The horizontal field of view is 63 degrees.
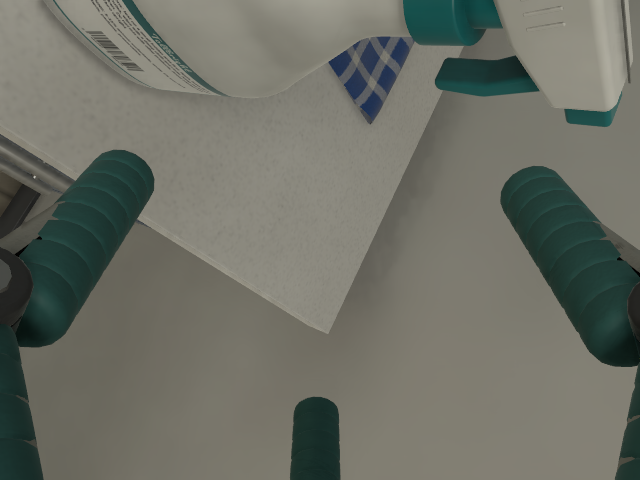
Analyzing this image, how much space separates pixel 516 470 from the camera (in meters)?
0.475

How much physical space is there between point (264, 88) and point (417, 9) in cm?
10.5

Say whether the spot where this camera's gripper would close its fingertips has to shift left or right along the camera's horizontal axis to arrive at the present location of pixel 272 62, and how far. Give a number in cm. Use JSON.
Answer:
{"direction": "left", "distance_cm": 2.2}

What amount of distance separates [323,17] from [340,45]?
0.016 m

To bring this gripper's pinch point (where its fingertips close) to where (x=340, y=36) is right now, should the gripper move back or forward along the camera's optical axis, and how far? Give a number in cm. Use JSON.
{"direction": "forward", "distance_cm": 7.1}

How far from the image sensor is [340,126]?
502 millimetres

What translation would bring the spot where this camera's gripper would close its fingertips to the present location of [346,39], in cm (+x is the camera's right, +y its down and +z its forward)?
(0.9, -8.9, 7.3)

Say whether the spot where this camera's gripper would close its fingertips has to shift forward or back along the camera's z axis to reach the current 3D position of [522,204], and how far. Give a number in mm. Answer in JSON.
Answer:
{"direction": "back", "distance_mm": 23}

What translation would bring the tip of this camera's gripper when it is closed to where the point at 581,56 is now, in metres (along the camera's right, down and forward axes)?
(0.080, -0.067, 0.031)

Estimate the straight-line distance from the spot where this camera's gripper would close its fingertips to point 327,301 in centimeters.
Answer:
43.0

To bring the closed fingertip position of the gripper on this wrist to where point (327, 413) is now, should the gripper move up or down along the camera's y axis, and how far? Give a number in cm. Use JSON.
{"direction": "down", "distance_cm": 4.1}

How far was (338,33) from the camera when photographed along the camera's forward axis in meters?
0.199

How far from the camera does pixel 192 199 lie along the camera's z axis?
38.4cm

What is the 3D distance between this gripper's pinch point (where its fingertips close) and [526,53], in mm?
106

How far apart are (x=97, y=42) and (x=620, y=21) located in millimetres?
247

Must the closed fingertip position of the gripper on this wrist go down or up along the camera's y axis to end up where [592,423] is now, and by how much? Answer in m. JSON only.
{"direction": "down", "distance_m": 0.153}

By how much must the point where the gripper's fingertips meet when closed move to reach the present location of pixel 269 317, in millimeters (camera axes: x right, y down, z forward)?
(-67, 91, 553)

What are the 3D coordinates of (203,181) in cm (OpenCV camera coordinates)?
(-8.7, -4.4, 38.8)

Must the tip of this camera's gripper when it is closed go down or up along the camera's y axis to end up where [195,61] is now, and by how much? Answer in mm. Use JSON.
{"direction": "up", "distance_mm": 96}

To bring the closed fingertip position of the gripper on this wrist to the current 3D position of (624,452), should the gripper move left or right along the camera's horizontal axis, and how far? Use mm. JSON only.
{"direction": "right", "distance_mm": 37}
